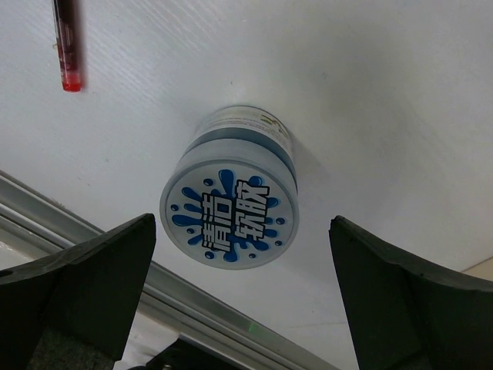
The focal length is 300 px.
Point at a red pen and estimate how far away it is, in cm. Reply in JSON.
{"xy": [68, 42], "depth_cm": 16.2}
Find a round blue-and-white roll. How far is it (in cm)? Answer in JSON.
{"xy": [229, 208], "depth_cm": 13.4}
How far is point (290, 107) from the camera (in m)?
0.18
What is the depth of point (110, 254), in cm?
10.3
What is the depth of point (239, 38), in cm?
16.1
